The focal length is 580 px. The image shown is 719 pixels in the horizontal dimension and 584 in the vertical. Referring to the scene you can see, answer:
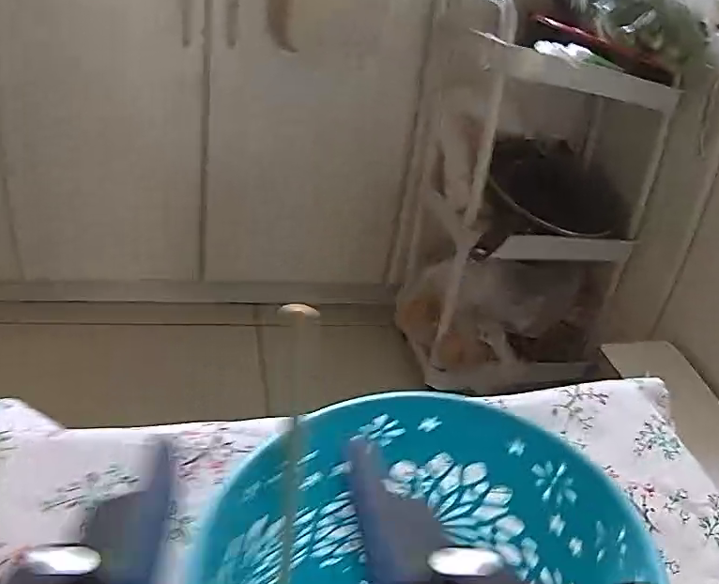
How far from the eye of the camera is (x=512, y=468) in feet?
0.60

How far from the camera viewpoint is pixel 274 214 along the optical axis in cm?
105.9

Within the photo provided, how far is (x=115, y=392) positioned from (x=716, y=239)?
3.366 feet

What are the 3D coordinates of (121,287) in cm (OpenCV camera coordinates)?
(-46.9, -1.0, 107.8)

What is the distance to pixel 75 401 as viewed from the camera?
886mm

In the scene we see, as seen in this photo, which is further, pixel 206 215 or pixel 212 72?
pixel 206 215

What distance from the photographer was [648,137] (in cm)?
90.2

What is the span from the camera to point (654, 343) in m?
0.85

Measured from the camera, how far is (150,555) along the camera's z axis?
0.265ft

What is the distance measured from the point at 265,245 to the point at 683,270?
76.5cm

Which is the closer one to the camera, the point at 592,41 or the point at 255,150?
the point at 592,41

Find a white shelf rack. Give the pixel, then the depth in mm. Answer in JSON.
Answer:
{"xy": [532, 183], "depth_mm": 982}

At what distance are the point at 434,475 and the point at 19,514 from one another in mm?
231

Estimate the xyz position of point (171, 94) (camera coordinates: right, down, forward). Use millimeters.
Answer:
(-304, -333, 888)

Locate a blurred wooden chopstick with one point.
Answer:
(292, 473)

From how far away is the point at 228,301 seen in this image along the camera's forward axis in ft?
3.78

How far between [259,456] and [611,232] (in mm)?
944

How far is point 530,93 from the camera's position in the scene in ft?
3.20

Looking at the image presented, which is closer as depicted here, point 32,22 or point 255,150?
point 32,22
